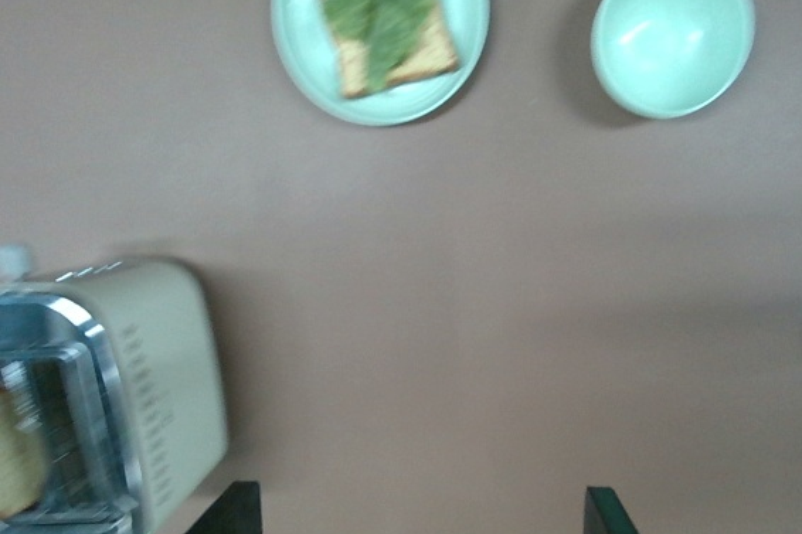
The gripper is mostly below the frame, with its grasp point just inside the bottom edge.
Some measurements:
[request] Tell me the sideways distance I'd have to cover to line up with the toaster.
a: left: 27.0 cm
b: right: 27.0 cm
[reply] a
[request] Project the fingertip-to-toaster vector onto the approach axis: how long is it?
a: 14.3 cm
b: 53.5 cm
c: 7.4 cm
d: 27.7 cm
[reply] d
